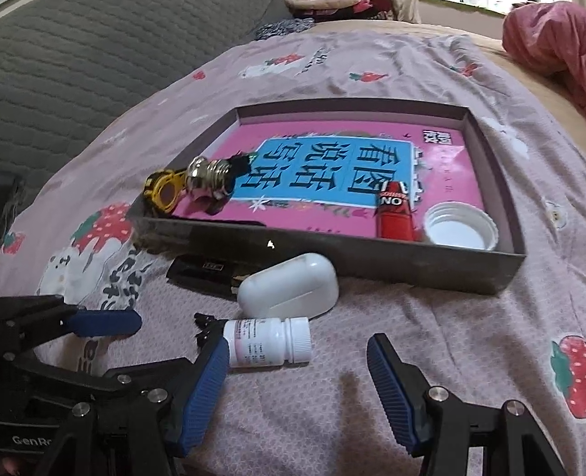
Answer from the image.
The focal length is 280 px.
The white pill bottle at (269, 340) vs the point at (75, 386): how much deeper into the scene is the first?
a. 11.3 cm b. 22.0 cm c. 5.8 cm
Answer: c.
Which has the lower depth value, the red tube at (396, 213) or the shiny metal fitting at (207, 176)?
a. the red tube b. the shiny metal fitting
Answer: a.
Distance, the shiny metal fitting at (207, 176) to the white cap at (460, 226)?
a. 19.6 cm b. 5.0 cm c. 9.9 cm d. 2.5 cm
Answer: a.
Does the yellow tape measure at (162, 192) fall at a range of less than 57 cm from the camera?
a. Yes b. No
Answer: a.
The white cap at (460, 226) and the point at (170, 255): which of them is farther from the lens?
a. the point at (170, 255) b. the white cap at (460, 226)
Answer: a.
